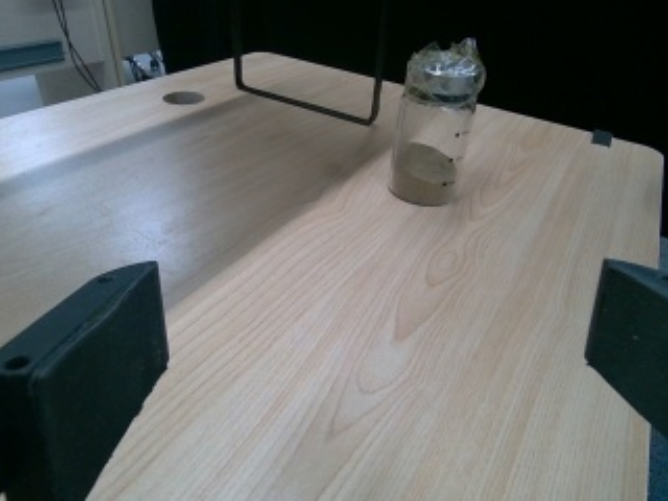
### Could you estimate how far the tan jar at (x=437, y=126) is from the camera? Reply in plain English.
Its depth is about 45.9 centimeters.

### What's the spatial distance between the tan jar at (x=437, y=126) and the point at (x=236, y=84)? Reply in plain English.
About 44.8 centimeters, straight-line.

### which is nearer, the point at (x=209, y=435) or the point at (x=122, y=80)
Reply in plain English.
Looks like the point at (x=209, y=435).

